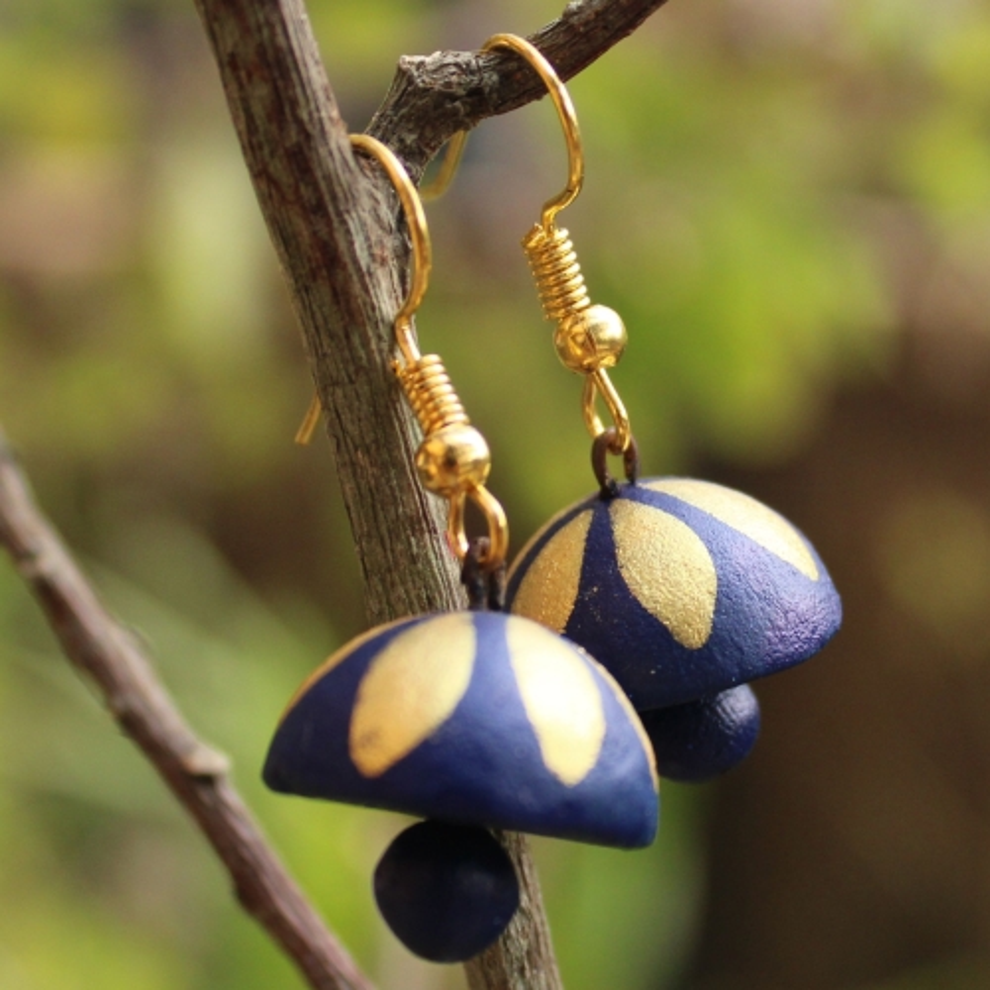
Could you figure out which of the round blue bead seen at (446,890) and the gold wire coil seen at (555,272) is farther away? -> The gold wire coil.
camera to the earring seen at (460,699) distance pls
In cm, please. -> About 8.0 cm.
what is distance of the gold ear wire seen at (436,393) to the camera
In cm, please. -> About 9.0 cm.
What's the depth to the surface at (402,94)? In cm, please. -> About 9.6 cm.
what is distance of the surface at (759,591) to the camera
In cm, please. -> About 9.3 cm.
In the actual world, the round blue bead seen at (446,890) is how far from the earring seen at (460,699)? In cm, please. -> About 0.8 cm.
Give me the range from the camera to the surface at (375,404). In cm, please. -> About 9.4 cm.
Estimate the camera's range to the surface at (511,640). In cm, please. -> About 8.3 cm.
